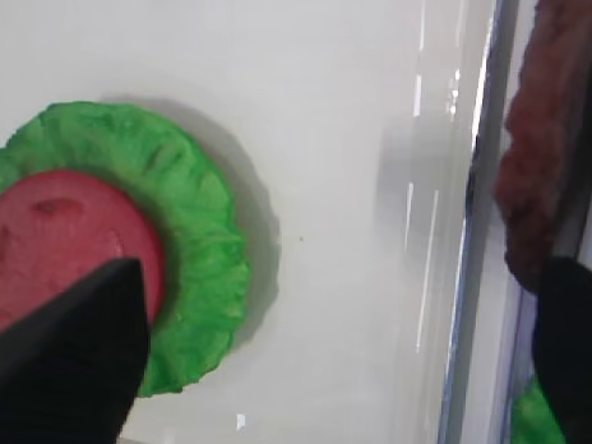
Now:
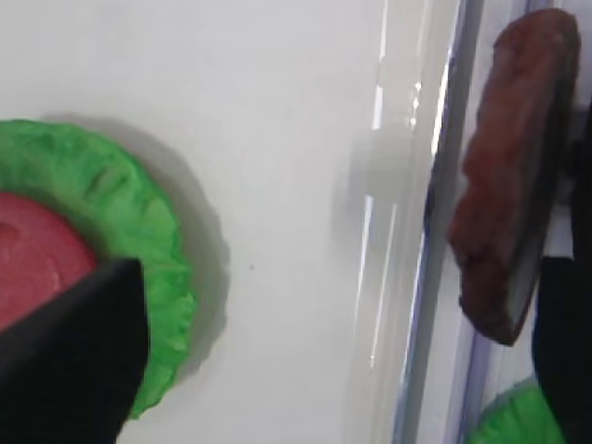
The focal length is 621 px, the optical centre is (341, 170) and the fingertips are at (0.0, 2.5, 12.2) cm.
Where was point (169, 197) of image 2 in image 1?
[221, 171]
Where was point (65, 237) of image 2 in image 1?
[126, 212]
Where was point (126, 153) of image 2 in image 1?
[181, 131]
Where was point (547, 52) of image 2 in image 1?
[589, 11]
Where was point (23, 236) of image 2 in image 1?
[87, 211]
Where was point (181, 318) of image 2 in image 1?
[236, 286]
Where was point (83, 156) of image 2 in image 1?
[141, 134]
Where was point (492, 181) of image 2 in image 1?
[535, 137]
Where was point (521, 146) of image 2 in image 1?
[563, 101]
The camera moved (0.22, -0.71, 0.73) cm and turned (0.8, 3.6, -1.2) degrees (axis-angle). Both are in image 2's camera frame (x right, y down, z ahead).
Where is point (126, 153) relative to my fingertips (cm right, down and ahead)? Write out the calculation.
Match in image 1: (181, 131)
Lens distortion: small
With the camera's turn undone = (181, 131) rotated by (-0.8, -3.6, 1.2) degrees = (140, 135)
Disparity in y = 135 − 153 = -18 px
Pixels from centre = 135 − 170 = -35 px
Depth = (focal length × move down − pixels from centre × move ahead) ÷ disparity = (621 × (-0.71) − (-35) × 0.73) ÷ (-18) = (-440.91 − (-25.55)) ÷ (-18) = -415.36 ÷ (-18) = 23.1 cm
Right of the camera = (x − centre x) × depth ÷ focal length = (126 − 341) × 23.1 ÷ 621 = -8.0 cm
Down from the camera = (y − centre y) × depth ÷ focal length = (153 − 170) × 23.1 ÷ 621 = -0.6 cm
From the fingertips = (right, down, depth) − fingertips = (-8.0, -0.6, 23.1) − (0.0, 2.5, 12.2) = (-8.0, -3.1, 10.9) cm
Between the fingers? no
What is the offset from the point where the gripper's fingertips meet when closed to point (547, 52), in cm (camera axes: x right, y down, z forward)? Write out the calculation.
Match in image 1: (589, 11)
Lens distortion: small
With the camera's turn undone = (589, 11) rotated by (-0.8, -3.6, 1.2) degrees = (547, 28)
Disparity in y = 28 − 52 = -24 px
Pixels from centre = 28 − 170 = -142 px
Depth = (focal length × move down − pixels from centre × move ahead) ÷ disparity = (621 × (-0.71) − (-142) × 0.73) ÷ (-24) = (-440.91 − (-103.66)) ÷ (-24) = -337.25 ÷ (-24) = 14.1 cm
Right of the camera = (x − centre x) × depth ÷ focal length = (547 − 341) × 14.1 ÷ 621 = 4.7 cm
Down from the camera = (y − centre y) × depth ÷ focal length = (52 − 170) × 14.1 ÷ 621 = -2.7 cm
From the fingertips = (right, down, depth) − fingertips = (4.7, -2.7, 14.1) − (0.0, 2.5, 12.2) = (4.7, -5.2, 1.9) cm
Between the fingers? no
